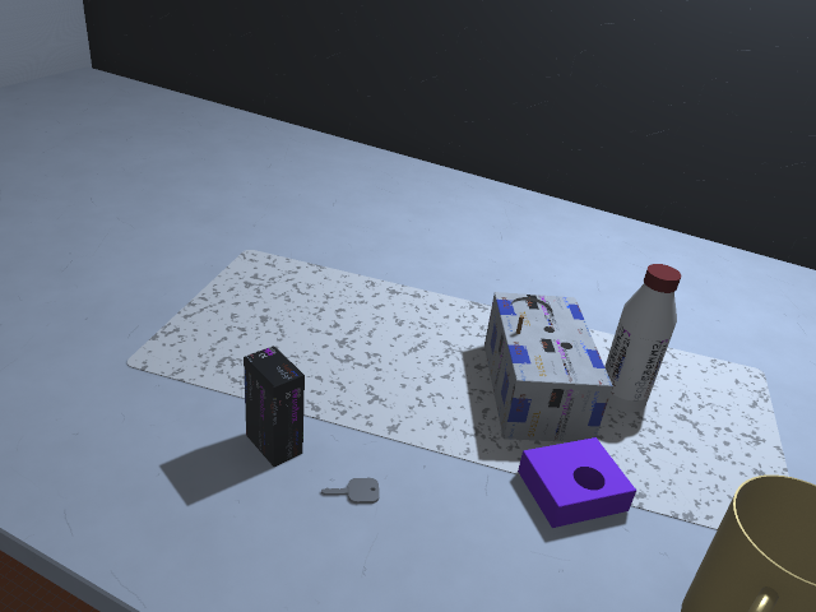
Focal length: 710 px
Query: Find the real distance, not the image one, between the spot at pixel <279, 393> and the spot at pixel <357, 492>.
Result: Around 0.105 meters.
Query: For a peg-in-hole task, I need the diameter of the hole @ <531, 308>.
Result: Around 0.043 meters.
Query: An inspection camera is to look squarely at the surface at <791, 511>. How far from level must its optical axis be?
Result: Around 1°.
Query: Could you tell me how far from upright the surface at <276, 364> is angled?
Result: Around 90°.
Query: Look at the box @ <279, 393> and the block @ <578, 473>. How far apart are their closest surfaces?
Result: Around 0.186 meters.
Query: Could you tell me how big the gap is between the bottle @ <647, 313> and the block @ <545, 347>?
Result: Around 0.023 meters.
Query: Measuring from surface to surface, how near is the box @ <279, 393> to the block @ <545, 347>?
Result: Around 0.182 meters.
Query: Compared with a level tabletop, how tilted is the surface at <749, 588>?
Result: Around 89°.
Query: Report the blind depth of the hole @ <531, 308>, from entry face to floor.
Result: Around 0.004 meters.
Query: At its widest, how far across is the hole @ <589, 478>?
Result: Around 0.026 meters.
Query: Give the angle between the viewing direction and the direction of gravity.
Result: Around 57°.
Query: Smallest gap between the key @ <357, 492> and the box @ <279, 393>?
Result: Around 0.043 meters.
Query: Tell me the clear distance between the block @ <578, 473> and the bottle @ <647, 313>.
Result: Around 0.081 meters.
